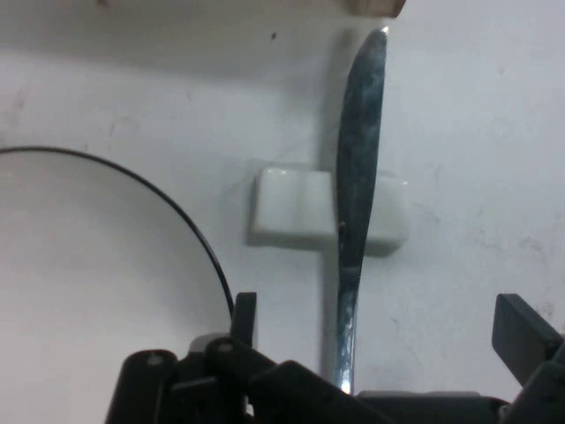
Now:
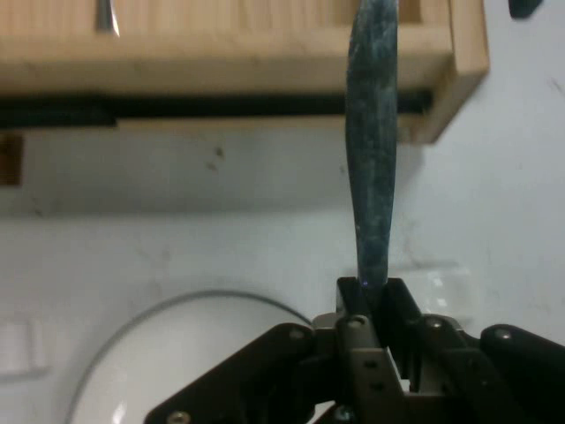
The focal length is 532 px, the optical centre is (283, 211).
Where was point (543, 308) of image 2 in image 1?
[487, 249]
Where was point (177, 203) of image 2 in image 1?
[45, 37]
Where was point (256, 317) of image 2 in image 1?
[120, 200]
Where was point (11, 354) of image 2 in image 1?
out of view
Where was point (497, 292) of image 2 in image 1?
[434, 220]
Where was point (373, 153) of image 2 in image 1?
moved
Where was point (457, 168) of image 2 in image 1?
[419, 57]
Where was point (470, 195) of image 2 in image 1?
[428, 94]
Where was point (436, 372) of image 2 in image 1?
on the gripper
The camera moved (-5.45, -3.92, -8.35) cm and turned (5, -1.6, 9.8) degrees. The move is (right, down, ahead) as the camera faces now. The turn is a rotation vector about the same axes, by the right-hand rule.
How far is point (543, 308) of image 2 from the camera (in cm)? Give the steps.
Same point in image 1: (487, 249)
Lens distortion: small
Without the rotation = (487, 249) rotated by (-5, 1.6, -9.8) degrees = (513, 259)
Disparity in y = 259 - 308 = -49 px
Pixels from centre = 259 - 211 = 48 px
Depth = (focal length * move down - pixels from centre * move ahead) / disparity = (532 * (-3.92) - 48 * (-8.35)) / (-49) = (-2085.44 - (-400.8)) / (-49) = -1684.64 / (-49) = 34.4 cm
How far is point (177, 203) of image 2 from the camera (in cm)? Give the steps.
Same point in image 1: (45, 37)
Lens distortion: small
Without the rotation = (45, 37) rotated by (-5, 1.6, -9.8) degrees = (46, 129)
Disparity in x = 46 - 177 = -131 px
Pixels from centre = 46 - 283 = -237 px
Depth = (focal length * move right - pixels from centre * move ahead) / disparity = (532 * (-5.45) - (-237) * (-8.35)) / (-131) = (-2899.4 - 1978.95) / (-131) = -4878.35 / (-131) = 37.2 cm
